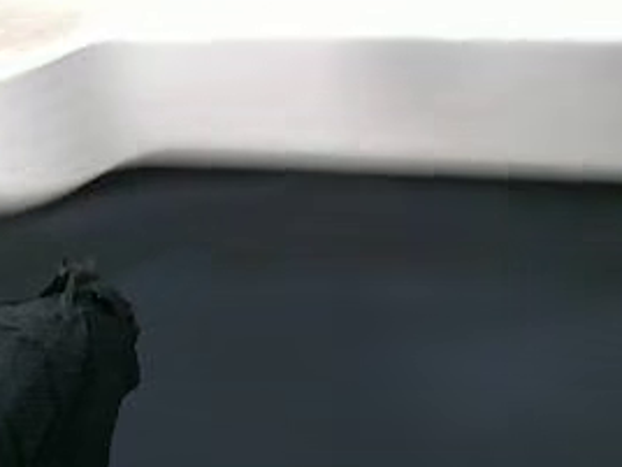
Which is nearer to us in this shot, the point at column 91, row 361 or the point at column 569, row 68?
the point at column 91, row 361

Distance, the point at column 91, row 361 to the point at column 569, row 68?
0.130 meters

distance camera the point at column 460, row 75
0.193 meters

Depth estimate for the point at column 114, row 379, please.
0.095 meters

Determine whether the point at column 33, row 154 is positioned at a distance of less than 0.42 meters from the camera.
yep

Next, the distance between the point at column 114, row 379 and the point at column 335, row 45.
0.114 meters

